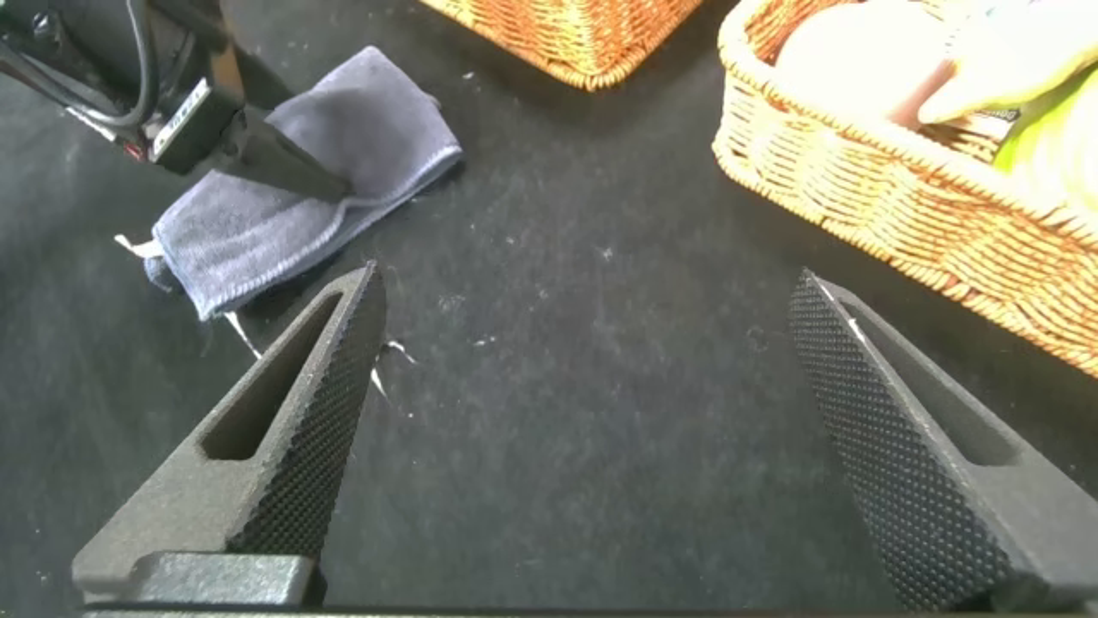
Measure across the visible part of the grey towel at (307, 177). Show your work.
True size: about 17.0 cm
Edge pixels: (173, 273), (425, 95)
Apparent size = sqrt((425 - 173)^2 + (273 - 95)^2) = 309 px
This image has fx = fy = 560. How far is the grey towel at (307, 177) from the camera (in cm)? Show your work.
Distance from the camera = focal length * true size / apparent size = 560 * 17.0 / 309 = 30.8 cm
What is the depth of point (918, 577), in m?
0.078
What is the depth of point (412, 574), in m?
0.234
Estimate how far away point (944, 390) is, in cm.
8.3
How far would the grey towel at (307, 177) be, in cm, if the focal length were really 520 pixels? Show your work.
Distance from the camera = focal length * true size / apparent size = 520 * 17.0 / 309 = 28.6 cm
